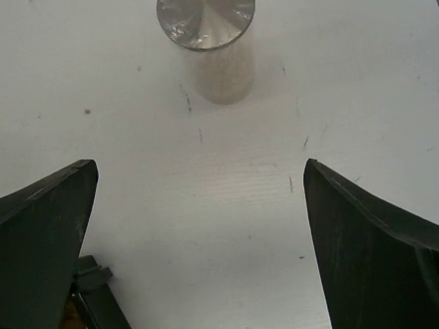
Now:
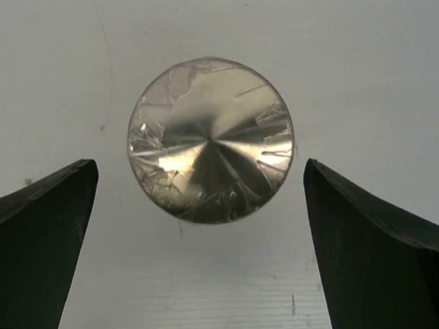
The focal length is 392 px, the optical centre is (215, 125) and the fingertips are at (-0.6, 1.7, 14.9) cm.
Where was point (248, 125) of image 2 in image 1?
out of view
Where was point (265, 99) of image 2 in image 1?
out of view
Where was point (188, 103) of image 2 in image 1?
out of view
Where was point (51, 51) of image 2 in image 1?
[100, 21]
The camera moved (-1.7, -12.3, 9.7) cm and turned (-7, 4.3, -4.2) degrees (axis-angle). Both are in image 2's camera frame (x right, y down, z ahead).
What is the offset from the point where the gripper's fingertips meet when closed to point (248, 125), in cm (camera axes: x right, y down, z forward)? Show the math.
Same point in image 1: out of view, so can't triangulate
Estimated depth ≈ 15.8 cm
Right of the camera = (x - centre x) × depth / focal length = (248 - 215) × 15.8 / 392 = 1.3 cm
Down from the camera = (y - centre y) × depth / focal length = (125 - 125) × 15.8 / 392 = 0.0 cm
Offset = (right, down, depth) - fingertips = (1.3, 0.0, 15.8) - (-0.6, 1.7, 14.9) = (1.9, -1.7, 0.9) cm
Would the fingertips close on that exact spot? no
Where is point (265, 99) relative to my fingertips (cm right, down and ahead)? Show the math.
Same point in image 1: out of view, so can't triangulate
Estimated depth ≈ 15.9 cm
Right of the camera = (x - centre x) × depth / focal length = (265 - 215) × 15.9 / 392 = 2.0 cm
Down from the camera = (y - centre y) × depth / focal length = (99 - 125) × 15.9 / 392 = -1.1 cm
Offset = (right, down, depth) - fingertips = (2.0, -1.1, 15.9) - (-0.6, 1.7, 14.9) = (2.6, -2.8, 1.0) cm
Would the fingertips close on that exact spot? no
